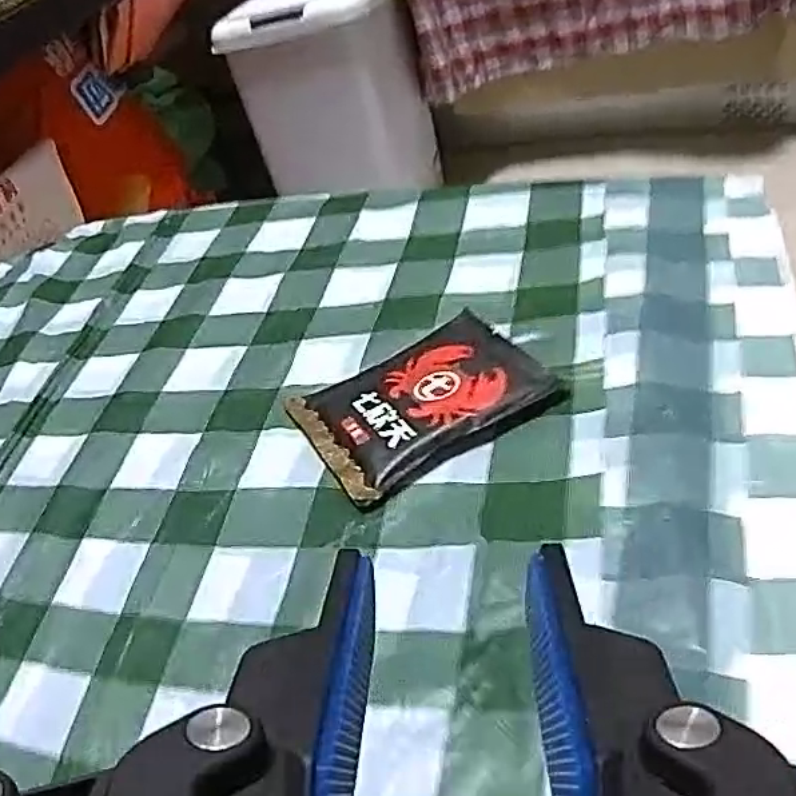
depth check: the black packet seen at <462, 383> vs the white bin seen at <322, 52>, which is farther The white bin is further.
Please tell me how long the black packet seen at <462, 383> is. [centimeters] I'd say 8.6 cm.
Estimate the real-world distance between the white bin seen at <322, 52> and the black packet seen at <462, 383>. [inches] Looks like 25.7 in.
